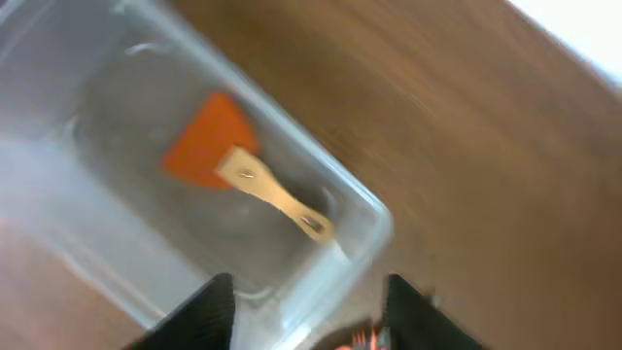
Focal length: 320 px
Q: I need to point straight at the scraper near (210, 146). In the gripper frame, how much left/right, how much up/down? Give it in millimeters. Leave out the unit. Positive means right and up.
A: (-102, -37)
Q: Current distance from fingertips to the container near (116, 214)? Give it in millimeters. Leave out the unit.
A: 305
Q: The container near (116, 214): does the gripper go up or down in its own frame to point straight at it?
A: down
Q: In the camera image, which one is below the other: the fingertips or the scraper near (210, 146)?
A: the fingertips
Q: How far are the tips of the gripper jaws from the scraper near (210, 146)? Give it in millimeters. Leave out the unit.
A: 257
